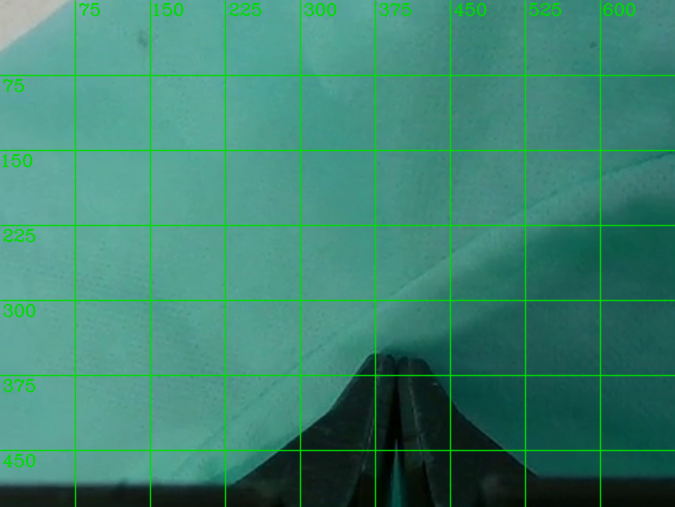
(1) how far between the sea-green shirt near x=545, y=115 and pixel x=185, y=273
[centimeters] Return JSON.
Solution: {"result_cm": 8.7}
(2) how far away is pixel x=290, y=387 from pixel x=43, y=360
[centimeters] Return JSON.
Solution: {"result_cm": 6.7}
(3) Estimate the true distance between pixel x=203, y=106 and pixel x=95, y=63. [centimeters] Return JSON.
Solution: {"result_cm": 3.0}
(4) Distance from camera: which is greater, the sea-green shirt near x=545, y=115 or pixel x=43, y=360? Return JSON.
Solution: {"result": "pixel x=43, y=360"}
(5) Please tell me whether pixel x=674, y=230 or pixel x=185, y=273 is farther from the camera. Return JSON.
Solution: {"result": "pixel x=185, y=273"}
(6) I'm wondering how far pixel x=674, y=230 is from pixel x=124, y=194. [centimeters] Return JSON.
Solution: {"result_cm": 12.1}
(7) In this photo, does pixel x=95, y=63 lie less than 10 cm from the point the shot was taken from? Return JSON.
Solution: {"result": false}
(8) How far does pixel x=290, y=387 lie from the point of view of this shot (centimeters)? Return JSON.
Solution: {"result_cm": 15.6}
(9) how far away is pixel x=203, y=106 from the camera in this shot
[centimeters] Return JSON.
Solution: {"result_cm": 16.2}
